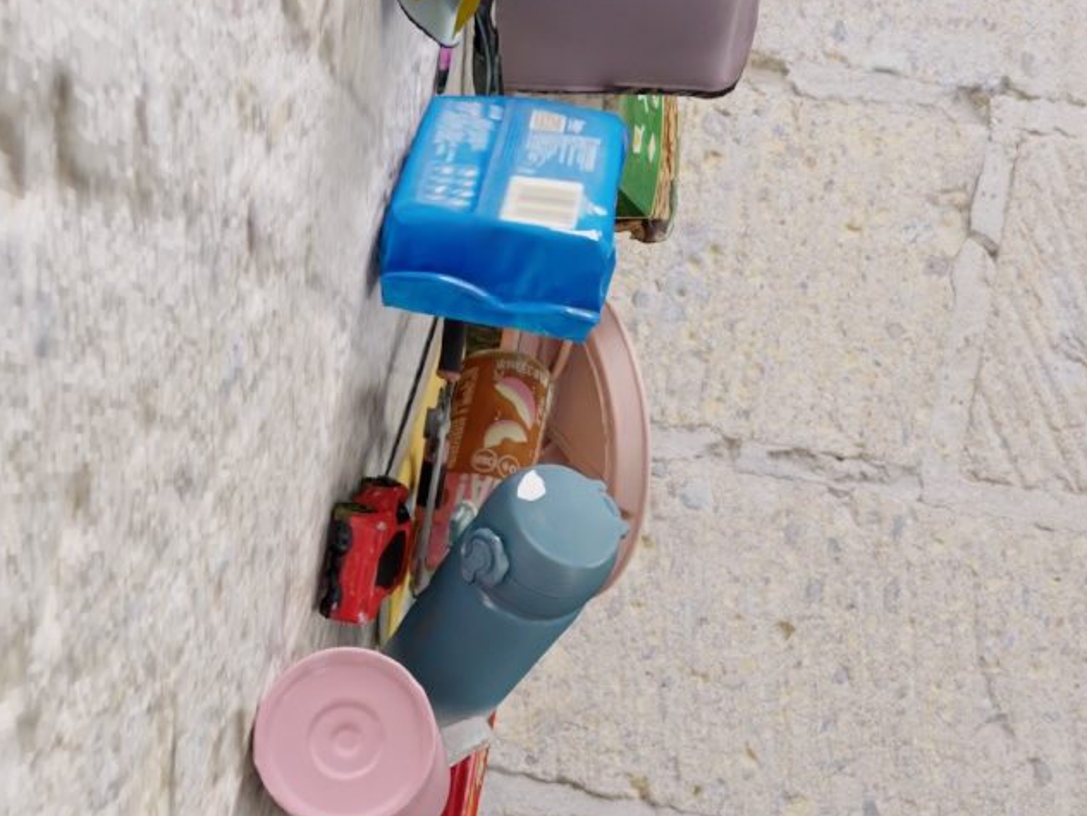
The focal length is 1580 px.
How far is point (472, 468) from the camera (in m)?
0.860
